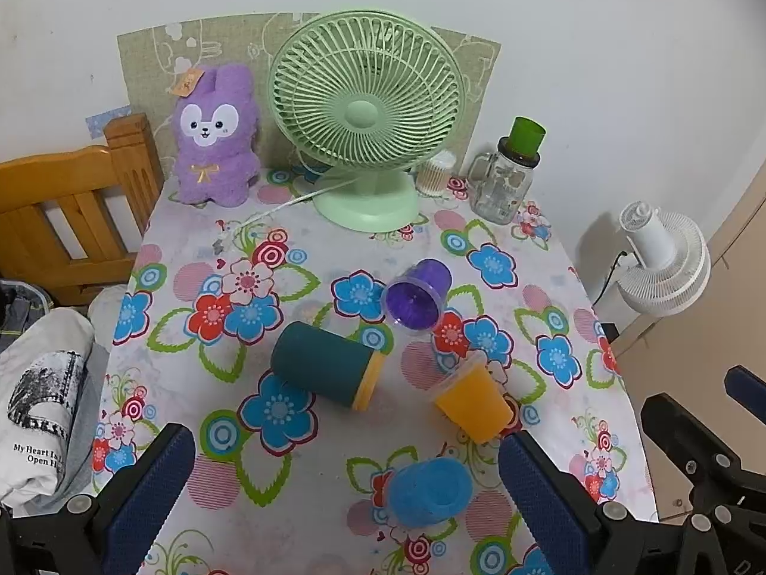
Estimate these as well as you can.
- A curtain drawn sideways across the camera's view hides the dark teal cup seen at x=326, y=364 sooner than the orange cup seen at x=472, y=398. Was it drawn from the left or right?
= left
- Which of the dark teal cup seen at x=326, y=364 or the purple plush rabbit seen at x=216, y=136 would a wiper moving upward from the image's bottom border reach sooner?
= the dark teal cup
- A horizontal line sweeps up the photo from the bottom edge. Which of the blue cup seen at x=429, y=489 or the purple plush rabbit seen at x=216, y=136 does it touch first?
= the blue cup
- Poking the purple plush rabbit seen at x=216, y=136 so it moves away from the image's vertical centre line: left or right side?
= right
- Making a collage where they overlap and the real depth order is kept, which of the blue cup seen at x=429, y=489 or the purple plush rabbit seen at x=216, y=136 goes in front?
= the blue cup
- Sorting by position in the frame with the highest in the image listed first, which of the blue cup seen at x=429, y=489 or the dark teal cup seen at x=326, y=364 comes first?
= the dark teal cup
